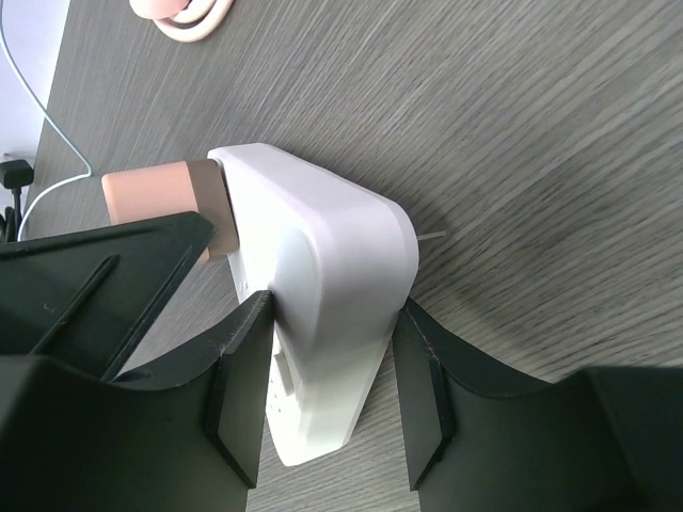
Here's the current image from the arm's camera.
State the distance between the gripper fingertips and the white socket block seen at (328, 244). The separation between the fingertips and the white socket block seen at (328, 244) measures 1.8in.
